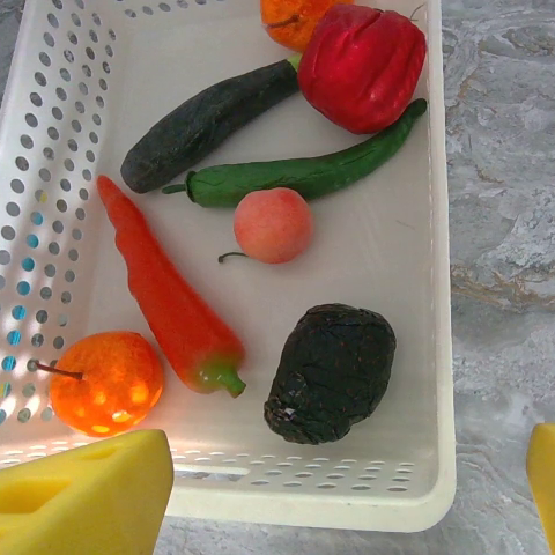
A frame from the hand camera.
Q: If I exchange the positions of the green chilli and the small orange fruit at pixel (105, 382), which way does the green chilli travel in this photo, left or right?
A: Left
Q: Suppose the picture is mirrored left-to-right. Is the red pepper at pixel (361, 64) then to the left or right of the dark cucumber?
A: Left
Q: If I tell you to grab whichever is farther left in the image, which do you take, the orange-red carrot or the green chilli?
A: The orange-red carrot
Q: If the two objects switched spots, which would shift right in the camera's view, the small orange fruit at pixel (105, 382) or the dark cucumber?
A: The small orange fruit
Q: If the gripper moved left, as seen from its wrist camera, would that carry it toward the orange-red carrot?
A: Yes
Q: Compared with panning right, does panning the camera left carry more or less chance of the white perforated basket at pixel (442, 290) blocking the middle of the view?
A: Less
